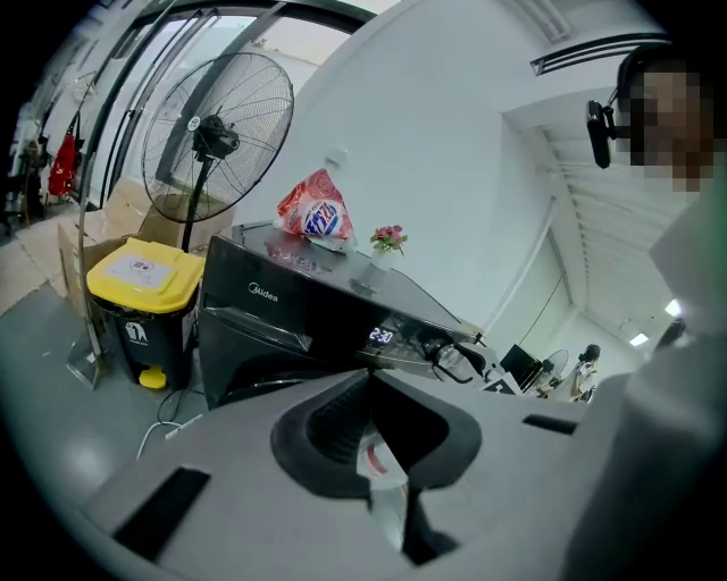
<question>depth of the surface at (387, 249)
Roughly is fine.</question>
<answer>0.55 m</answer>
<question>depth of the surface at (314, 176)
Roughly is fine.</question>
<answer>0.40 m</answer>
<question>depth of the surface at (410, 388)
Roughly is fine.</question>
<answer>0.08 m</answer>
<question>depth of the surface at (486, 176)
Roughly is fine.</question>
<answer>0.99 m</answer>
